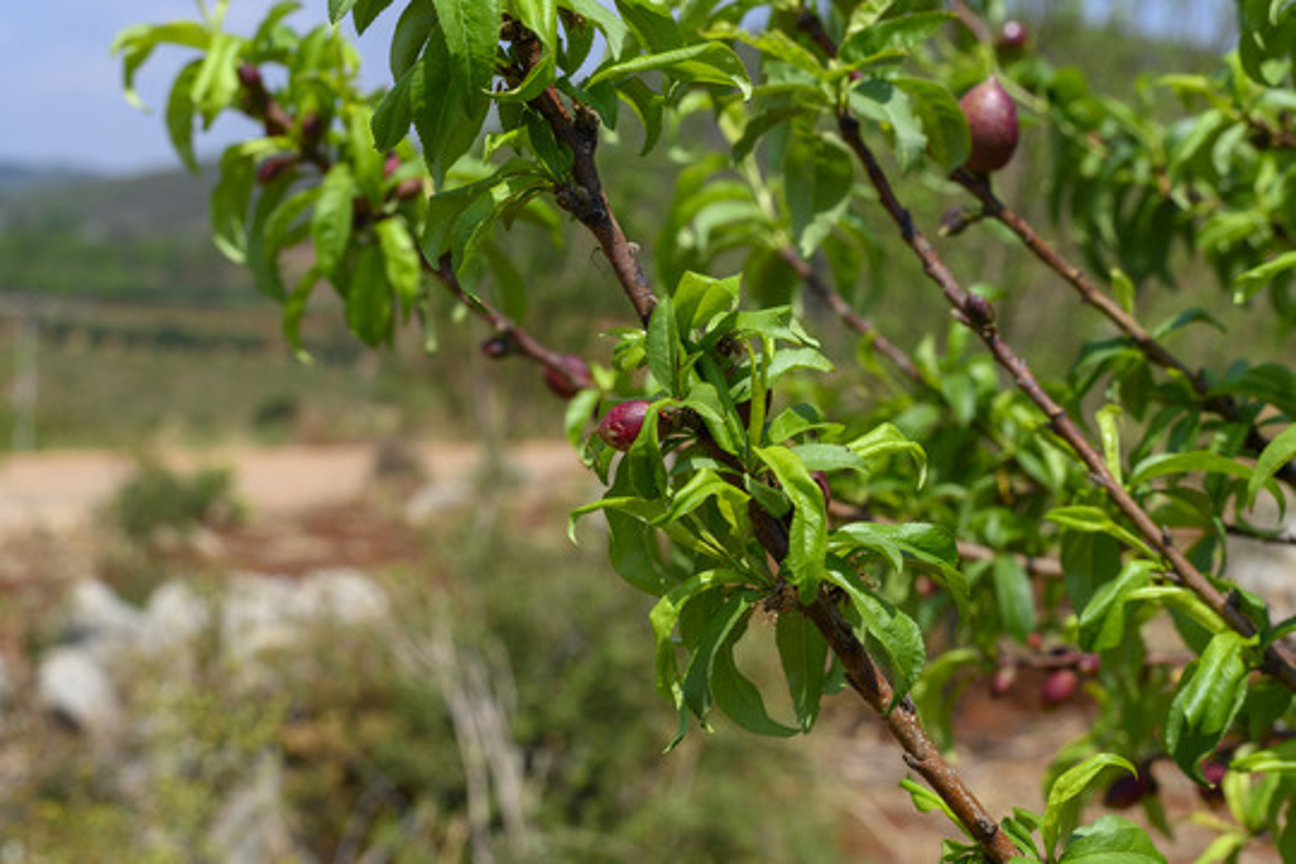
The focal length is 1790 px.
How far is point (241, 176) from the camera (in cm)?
117.2
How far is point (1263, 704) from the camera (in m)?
0.973
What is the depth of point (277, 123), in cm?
115.4
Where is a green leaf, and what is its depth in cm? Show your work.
Location: (685, 66)
Edges: (591, 78), (745, 68)
Apparent span = √((745 − 591)² + (78 − 68)²) = 154 px
Real span ≈ 7.0 cm
Depth = focal length × real span / apparent span = 1790 × 7.0 / 154 = 81.4 cm
